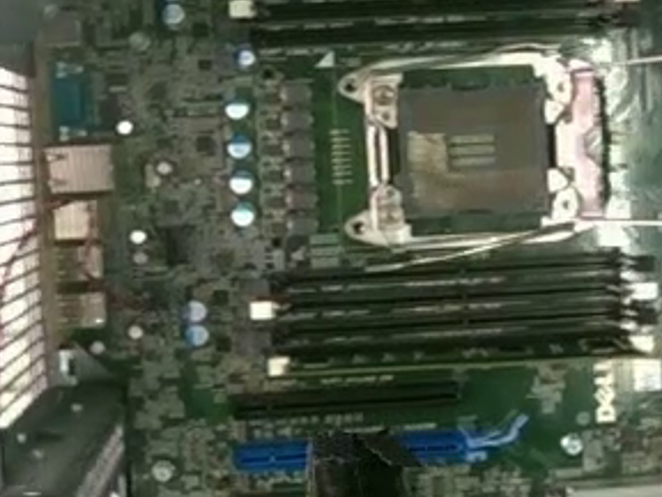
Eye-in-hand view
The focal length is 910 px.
Give me the range from the camera to the spot at pixel (571, 277). -> 36.4 cm.
How far back from the lens is the spot at pixel (504, 327)? -> 36.5 cm.
What's the depth of the spot at pixel (587, 47) in this frame? -> 35.3 cm.
Judging from the image, how far is the spot at pixel (587, 47) from the spot at pixel (571, 277)? -> 9.1 cm.
Find the distance between the spot at pixel (601, 456) and the camera. -> 37.4 cm.
How far into the scene is the spot at pixel (86, 194), counting from the camera? -> 32.7 cm.
Is the spot at pixel (219, 279) out past 50 cm from the camera? -> No.
